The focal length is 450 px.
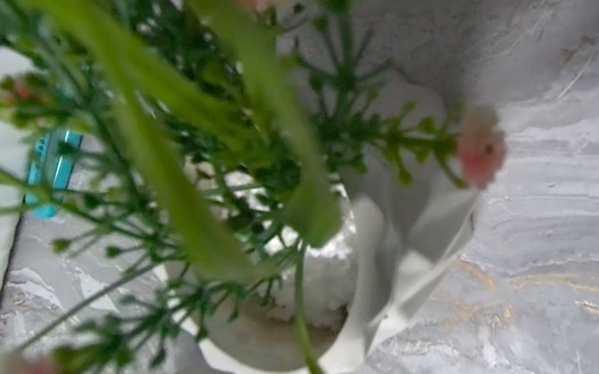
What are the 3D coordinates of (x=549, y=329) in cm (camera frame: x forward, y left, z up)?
(15.3, -9.3, -5.1)

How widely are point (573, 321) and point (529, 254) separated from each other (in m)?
0.03

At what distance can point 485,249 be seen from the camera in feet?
0.54

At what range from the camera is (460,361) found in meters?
0.18

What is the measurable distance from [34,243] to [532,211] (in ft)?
1.10

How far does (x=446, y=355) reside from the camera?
7.14 inches

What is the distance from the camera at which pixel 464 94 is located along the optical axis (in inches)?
6.23

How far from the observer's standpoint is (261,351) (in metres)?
0.14

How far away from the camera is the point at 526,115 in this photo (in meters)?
0.15

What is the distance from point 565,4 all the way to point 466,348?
5.07 inches

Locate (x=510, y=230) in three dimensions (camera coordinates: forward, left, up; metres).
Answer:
(0.156, -0.079, -0.016)

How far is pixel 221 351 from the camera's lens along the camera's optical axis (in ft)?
0.45

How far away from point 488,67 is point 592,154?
47mm

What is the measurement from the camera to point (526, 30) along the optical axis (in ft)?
0.46

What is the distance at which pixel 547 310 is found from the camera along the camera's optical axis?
0.502 feet

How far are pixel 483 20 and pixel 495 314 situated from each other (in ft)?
0.35

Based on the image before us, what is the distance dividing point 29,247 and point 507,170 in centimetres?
33.6

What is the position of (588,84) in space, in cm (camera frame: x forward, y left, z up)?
(13.1, -9.7, 3.2)
